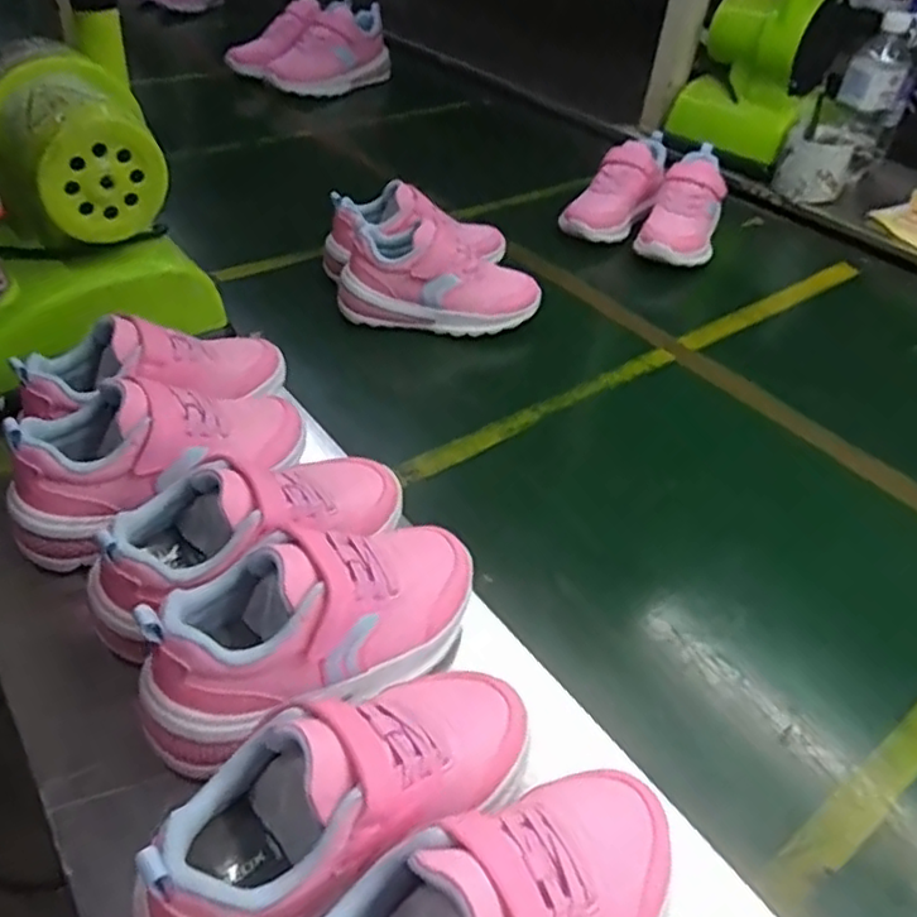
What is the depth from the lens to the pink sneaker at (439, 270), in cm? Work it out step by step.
Edge pixels: (341, 270), (542, 293)
Physical size parallel to the image plane ≈ 19.9 cm
Apparent size = √((542 - 341)² + (293 - 270)²) = 202 px
Focal length ≈ 780 px
Distance = focal length · physical size / apparent size = 780 · 19.9 / 202 = 76.8 cm
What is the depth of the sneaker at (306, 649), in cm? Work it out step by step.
Edge pixels: (140, 706), (467, 549)
Physical size parallel to the image plane ≈ 19.6 cm
Apparent size = √((467 - 140)² + (706 - 549)²) = 363 px
Distance = focal length · physical size / apparent size = 780 · 19.6 / 363 = 42.1 cm
